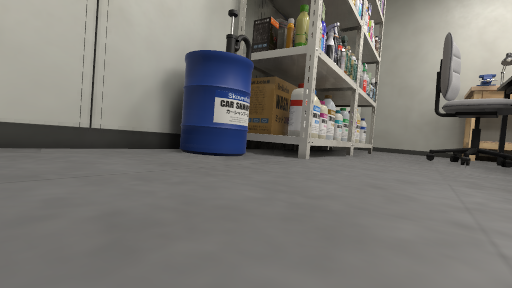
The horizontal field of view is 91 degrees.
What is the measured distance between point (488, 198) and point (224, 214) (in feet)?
1.761

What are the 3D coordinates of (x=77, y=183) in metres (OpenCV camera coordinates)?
(-0.246, 0.054, 0.346)

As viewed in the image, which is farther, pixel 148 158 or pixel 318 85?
pixel 318 85

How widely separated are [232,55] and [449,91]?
1968 millimetres

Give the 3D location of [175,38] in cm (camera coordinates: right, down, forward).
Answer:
(-34.8, -45.6, 108.6)

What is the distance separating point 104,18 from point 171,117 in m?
0.423

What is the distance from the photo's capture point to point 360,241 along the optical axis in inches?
8.62

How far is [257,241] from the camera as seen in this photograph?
7.94 inches

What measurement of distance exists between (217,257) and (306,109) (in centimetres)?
102.9

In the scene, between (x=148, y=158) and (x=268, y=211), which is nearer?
(x=268, y=211)

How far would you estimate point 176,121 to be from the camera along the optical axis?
3.693ft

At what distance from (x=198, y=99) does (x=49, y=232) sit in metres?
0.780

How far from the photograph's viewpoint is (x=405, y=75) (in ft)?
12.752

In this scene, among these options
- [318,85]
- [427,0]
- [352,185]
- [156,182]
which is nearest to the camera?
[156,182]

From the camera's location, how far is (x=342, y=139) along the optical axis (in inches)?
77.21

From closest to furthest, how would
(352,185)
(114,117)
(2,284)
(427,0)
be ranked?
(2,284)
(352,185)
(114,117)
(427,0)

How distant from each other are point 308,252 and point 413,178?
0.677 m

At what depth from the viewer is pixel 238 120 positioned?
38.20 inches

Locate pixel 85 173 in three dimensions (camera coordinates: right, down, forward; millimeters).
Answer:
(-285, 49, 420)

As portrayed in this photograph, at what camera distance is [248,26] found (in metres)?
1.503

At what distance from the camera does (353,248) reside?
0.666 feet

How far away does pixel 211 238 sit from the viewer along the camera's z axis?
200 mm

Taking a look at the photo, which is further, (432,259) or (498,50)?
(498,50)
